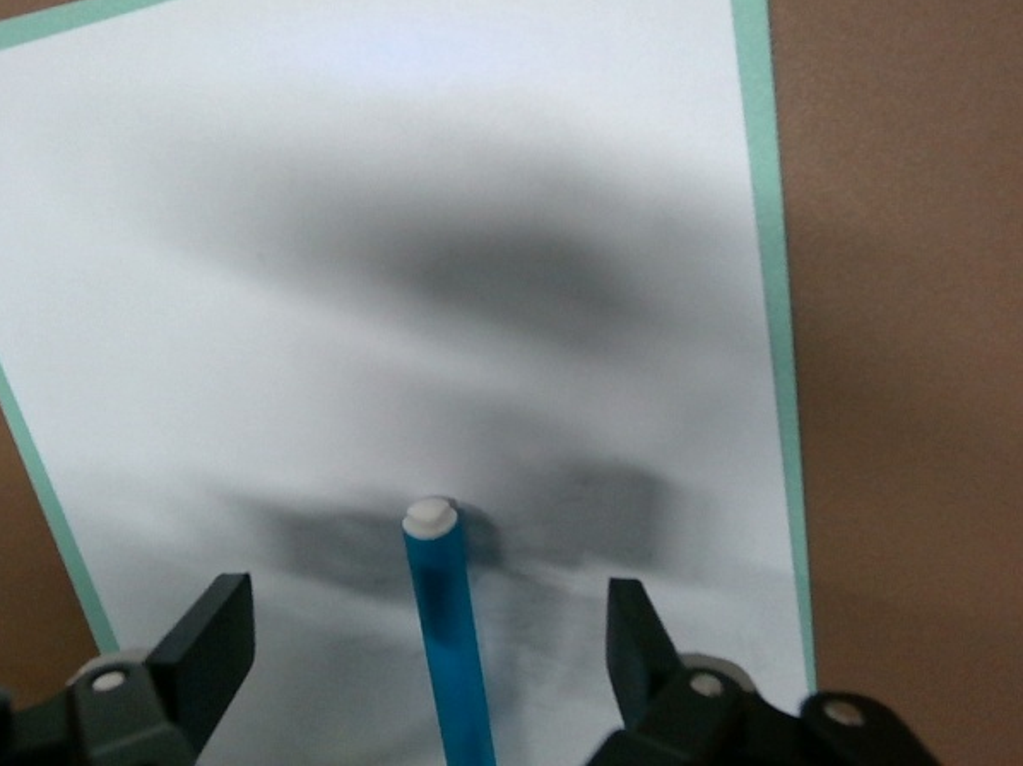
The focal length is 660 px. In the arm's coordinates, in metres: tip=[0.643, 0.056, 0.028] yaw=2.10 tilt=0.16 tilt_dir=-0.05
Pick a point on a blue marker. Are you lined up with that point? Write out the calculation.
Blue marker: at (435, 556)
Going straight down, the gripper lands at: (443, 567)
Offset right in the image ≈ -0.002 m
Offset up in the image ≈ 0.002 m
Image right, in the arm's axes = (cos(yaw), sin(yaw)) = (cos(2.10), sin(2.10)) = (-0.505, 0.863)
Image up, in the arm's axes = (-sin(yaw), cos(yaw)) = (-0.863, -0.505)
Move = offset right * image right + offset up * image up = -0.002 * (-0.505, 0.863) + 0.002 * (-0.863, -0.505) = (-0.001, -0.003) m
New position = tip + move = (0.643, 0.056) + (-0.001, -0.003) = (0.642, 0.053) m
Length of the move = sqrt((-0.001)^2 + (-0.003)^2) = 0.003 m
Lined up (within 0.02 m)? 0.003 < 0.02, so yes
